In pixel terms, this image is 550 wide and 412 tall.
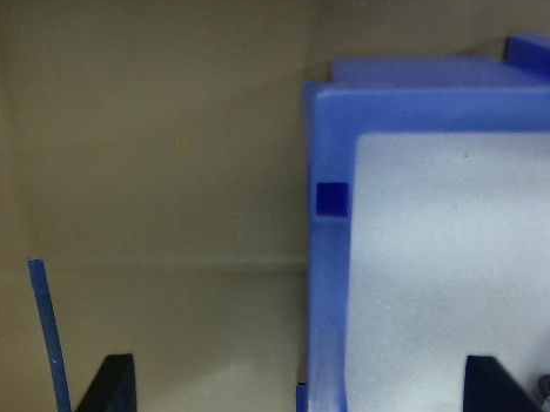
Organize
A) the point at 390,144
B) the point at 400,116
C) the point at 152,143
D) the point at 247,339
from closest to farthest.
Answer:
the point at 400,116 < the point at 390,144 < the point at 152,143 < the point at 247,339

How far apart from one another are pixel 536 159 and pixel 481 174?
2.5cm

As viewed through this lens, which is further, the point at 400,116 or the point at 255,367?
the point at 255,367

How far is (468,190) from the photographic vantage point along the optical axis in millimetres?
259

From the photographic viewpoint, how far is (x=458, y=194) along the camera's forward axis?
0.851ft

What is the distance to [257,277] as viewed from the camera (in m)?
0.310

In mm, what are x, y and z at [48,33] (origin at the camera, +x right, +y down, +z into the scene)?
(-112, -85, 261)

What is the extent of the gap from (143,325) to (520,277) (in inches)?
8.19

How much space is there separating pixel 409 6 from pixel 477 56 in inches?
1.61

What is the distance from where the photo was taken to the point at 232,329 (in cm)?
32.4

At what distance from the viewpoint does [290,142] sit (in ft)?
0.919

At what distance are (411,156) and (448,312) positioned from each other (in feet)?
0.277

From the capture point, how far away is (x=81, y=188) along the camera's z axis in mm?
292

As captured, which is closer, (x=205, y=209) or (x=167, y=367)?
(x=205, y=209)

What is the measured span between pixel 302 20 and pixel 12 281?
223 millimetres

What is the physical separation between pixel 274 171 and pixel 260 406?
0.157 meters

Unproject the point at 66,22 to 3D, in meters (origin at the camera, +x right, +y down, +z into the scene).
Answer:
(-0.102, -0.090, 0.260)

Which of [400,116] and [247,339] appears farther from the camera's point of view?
[247,339]

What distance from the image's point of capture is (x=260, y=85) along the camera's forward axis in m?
0.269

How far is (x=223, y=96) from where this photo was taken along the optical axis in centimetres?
27.2

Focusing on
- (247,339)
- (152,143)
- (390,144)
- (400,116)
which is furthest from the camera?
(247,339)

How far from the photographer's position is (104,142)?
0.926 ft

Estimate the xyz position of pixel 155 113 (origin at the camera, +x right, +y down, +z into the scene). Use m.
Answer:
(-0.061, -0.048, 0.276)
